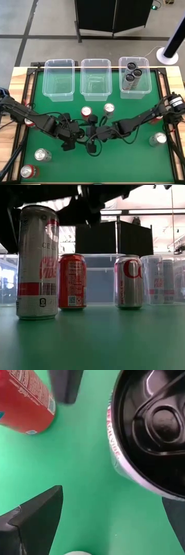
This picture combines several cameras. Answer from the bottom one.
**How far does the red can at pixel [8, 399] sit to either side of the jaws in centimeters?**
left 7.9

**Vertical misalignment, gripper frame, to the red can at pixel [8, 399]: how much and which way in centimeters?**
up 5.8

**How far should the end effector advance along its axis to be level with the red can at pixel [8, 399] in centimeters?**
4.0

